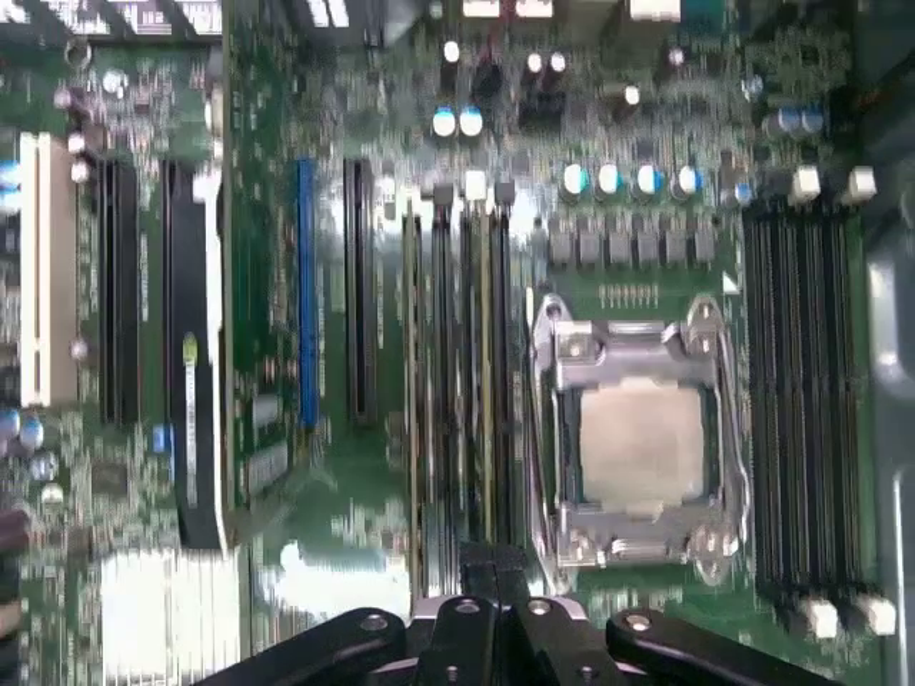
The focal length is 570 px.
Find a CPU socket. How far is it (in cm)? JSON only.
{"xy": [644, 482], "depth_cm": 19.6}
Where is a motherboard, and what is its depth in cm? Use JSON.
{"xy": [472, 270], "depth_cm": 20.0}
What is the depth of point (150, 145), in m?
0.196
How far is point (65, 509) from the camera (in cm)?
19.1
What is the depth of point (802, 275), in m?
0.205
